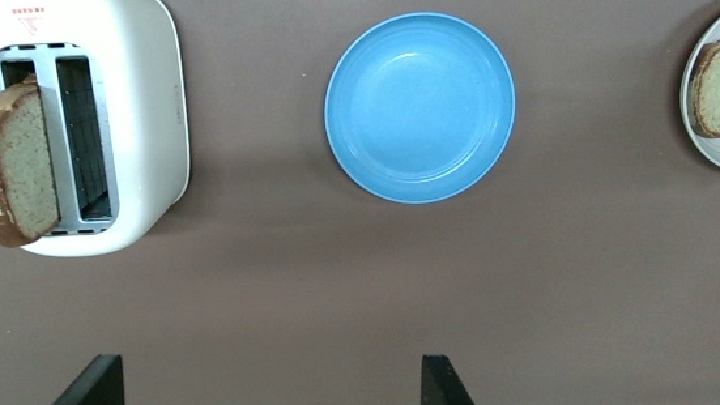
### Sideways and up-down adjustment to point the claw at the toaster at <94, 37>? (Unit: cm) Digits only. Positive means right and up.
-14.5, 14.4

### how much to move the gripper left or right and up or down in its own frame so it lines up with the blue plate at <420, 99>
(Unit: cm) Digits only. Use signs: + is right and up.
13.1, 10.8

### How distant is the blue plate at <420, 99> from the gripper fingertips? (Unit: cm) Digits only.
42.2

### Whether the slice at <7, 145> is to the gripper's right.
no

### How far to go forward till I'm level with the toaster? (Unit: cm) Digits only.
21.9

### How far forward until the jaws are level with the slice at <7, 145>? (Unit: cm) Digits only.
17.3

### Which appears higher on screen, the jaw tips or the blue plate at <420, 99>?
the blue plate at <420, 99>

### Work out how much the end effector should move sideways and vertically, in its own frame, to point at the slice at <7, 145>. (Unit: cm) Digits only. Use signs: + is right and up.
-18.7, 6.6

